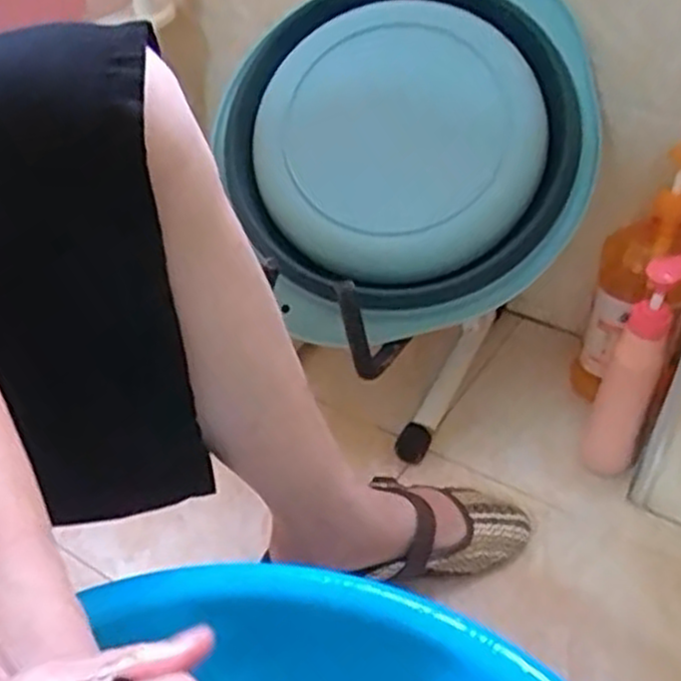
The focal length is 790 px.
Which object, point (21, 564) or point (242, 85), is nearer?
point (21, 564)

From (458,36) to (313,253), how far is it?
251mm

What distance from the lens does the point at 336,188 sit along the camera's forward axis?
0.760 metres

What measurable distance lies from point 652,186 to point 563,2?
0.653ft

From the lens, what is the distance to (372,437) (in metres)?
0.854

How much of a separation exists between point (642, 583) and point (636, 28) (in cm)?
49.6

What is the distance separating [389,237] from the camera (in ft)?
2.468

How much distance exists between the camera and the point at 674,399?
70.2cm

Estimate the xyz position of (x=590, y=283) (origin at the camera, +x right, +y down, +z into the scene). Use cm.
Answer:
(26.4, -6.0, 85.0)

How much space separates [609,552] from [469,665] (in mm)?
299

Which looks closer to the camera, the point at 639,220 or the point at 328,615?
the point at 328,615

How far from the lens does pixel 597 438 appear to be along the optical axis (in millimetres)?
803

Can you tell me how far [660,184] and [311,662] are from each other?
1.787 ft

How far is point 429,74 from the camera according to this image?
2.567 feet

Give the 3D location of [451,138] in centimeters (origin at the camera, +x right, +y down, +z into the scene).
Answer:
(10.6, -19.5, 77.1)

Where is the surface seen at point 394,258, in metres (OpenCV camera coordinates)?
(0.051, -0.078, 0.757)

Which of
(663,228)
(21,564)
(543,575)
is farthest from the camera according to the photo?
(663,228)

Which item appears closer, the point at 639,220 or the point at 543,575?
the point at 543,575

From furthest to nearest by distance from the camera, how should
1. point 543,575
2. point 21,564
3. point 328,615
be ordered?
point 543,575
point 328,615
point 21,564

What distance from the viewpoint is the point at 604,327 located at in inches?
32.79

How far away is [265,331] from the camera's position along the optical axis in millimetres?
527

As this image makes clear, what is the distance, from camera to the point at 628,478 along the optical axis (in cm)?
78.1

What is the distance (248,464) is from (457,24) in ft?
1.558
